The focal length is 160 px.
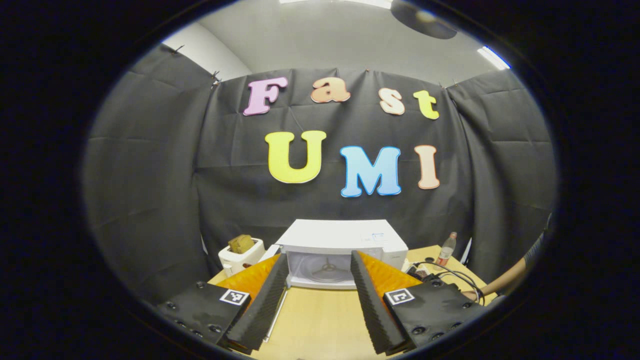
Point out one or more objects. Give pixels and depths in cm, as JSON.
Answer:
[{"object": "microwave oven", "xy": [345, 245], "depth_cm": 46.3}, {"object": "white toaster", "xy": [238, 258], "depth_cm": 48.0}, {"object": "bottle", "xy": [446, 249], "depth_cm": 48.4}]

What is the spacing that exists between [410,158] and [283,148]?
786 millimetres

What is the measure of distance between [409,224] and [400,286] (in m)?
0.967

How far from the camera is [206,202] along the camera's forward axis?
80.7 centimetres

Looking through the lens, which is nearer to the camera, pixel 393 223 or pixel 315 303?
pixel 315 303

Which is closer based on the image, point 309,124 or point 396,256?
point 396,256

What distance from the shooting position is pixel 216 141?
83.1cm

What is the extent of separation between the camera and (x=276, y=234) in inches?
33.37

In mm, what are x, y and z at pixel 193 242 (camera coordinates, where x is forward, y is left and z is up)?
(701, 794, -422)

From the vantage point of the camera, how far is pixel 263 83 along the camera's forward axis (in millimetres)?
903

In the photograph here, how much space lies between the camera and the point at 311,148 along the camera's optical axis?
2.925 ft

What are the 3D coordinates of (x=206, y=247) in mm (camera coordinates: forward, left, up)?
(833, 807, -512)

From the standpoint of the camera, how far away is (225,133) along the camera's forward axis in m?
0.849

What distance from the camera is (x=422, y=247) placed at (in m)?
0.827

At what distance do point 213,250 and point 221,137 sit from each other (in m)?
0.875

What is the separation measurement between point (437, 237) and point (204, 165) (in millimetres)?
1621

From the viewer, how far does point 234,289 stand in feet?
0.222

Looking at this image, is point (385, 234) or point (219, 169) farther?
point (219, 169)
